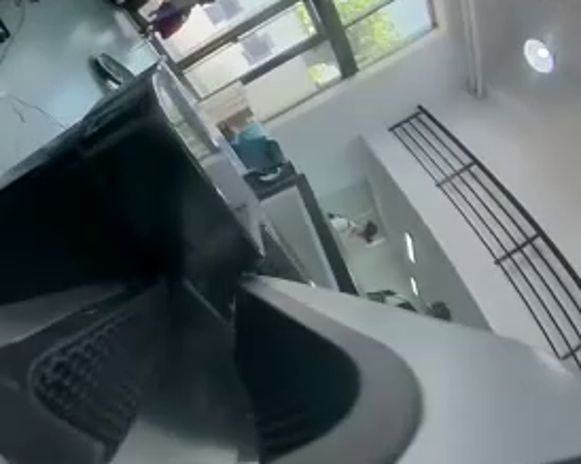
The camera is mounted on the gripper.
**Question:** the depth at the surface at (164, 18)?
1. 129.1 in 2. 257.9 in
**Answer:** 1

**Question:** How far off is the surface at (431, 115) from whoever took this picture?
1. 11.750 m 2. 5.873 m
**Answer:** 2

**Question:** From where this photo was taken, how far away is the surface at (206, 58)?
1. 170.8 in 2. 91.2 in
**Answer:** 1

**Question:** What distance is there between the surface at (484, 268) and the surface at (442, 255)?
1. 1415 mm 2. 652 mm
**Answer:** 2

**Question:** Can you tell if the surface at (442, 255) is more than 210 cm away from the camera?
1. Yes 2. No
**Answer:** 1

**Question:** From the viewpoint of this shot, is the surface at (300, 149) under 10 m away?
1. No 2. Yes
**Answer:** 2

